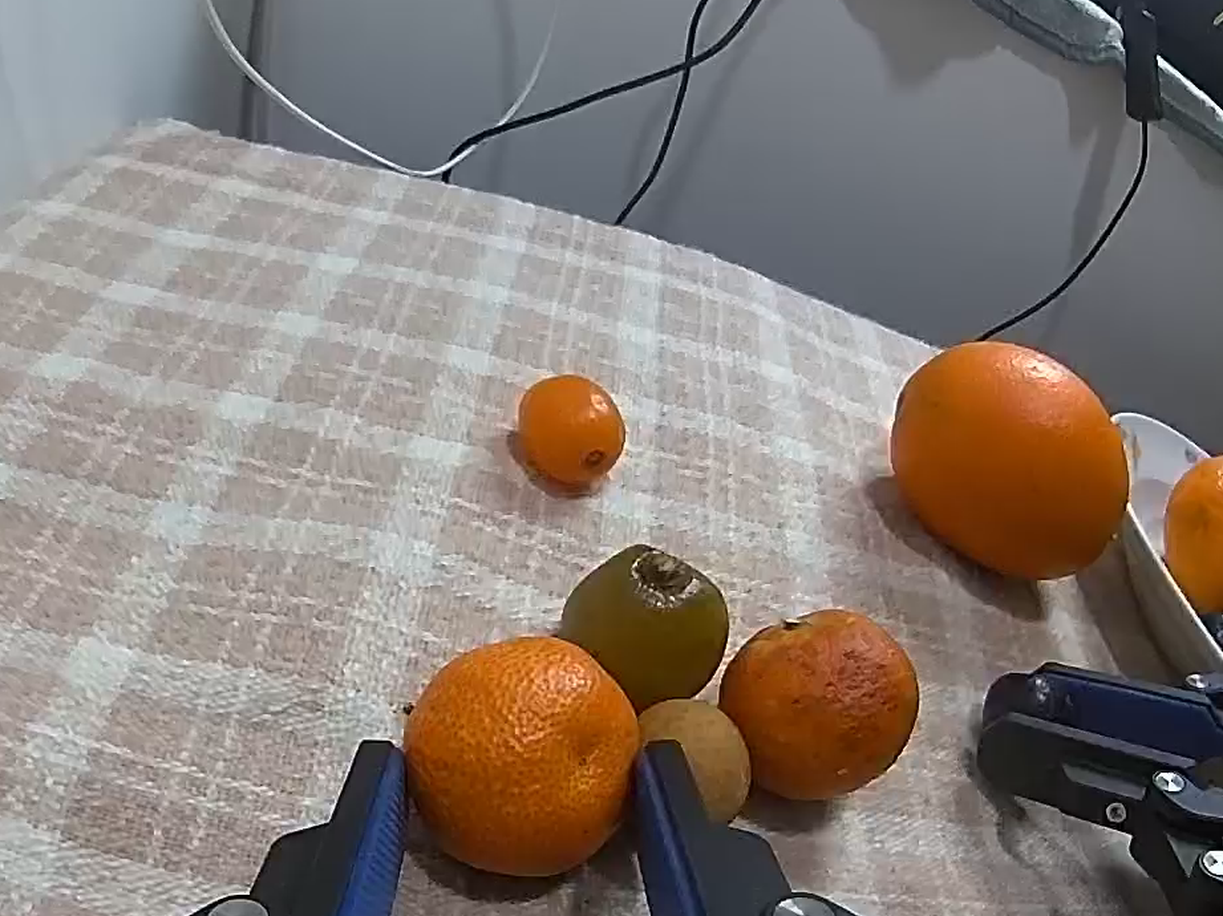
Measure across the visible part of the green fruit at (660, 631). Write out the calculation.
True size ≈ 2.9 cm
Endpoints: (595, 571), (710, 678)
Size in the image = √((710 − 595)² + (678 − 571)²) = 157 px
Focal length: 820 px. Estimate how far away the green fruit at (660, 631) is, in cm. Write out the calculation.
Depth = focal length × true size / size in the image = 820 × 2.9 / 157 = 15.1 cm
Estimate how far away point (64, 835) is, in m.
0.108
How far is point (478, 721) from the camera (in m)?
0.113
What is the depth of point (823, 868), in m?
0.141
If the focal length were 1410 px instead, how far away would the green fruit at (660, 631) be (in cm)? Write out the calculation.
Depth = focal length × true size / size in the image = 1410 × 2.9 / 157 = 26.0 cm
